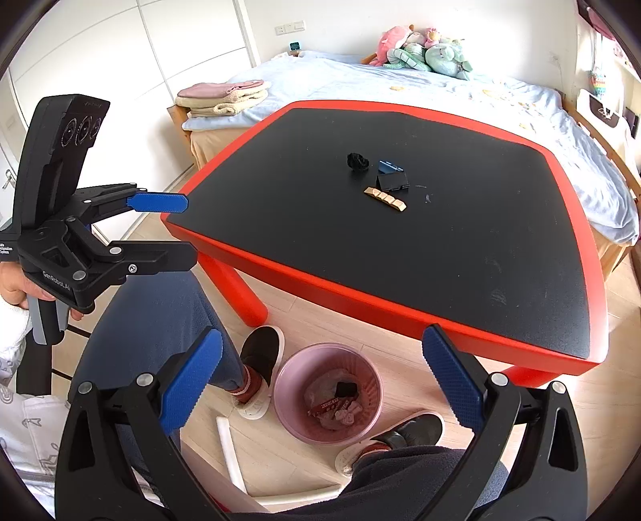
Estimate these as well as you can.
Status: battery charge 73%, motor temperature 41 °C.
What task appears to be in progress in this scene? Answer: Clearing small litter from a table into a bin.
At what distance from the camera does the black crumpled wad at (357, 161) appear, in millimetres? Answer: 336
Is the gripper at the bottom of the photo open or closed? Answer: The gripper is open.
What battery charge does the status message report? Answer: 73%
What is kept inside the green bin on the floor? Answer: The bin is pink, and it holds some rubbish.
